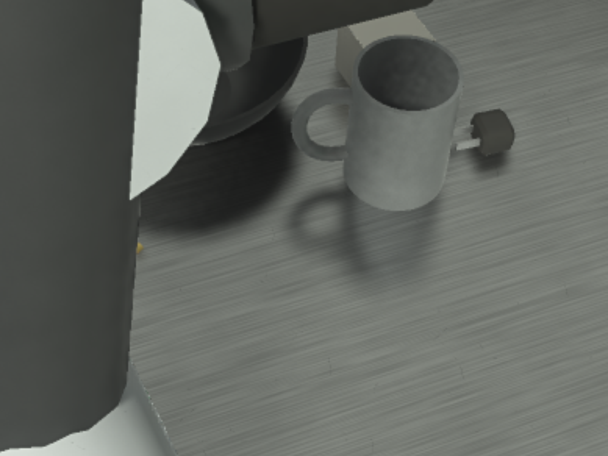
At what distance from the camera does the mug at pixel (391, 139) appear? The mug at pixel (391, 139) sits about 76.5 centimeters away.
Can you tell me which is farther away, the point at (53, 149) or the point at (427, 66)? The point at (427, 66), by depth.
Estimate how far from the lens the point at (404, 94) is. Approximately 82.5 centimeters.
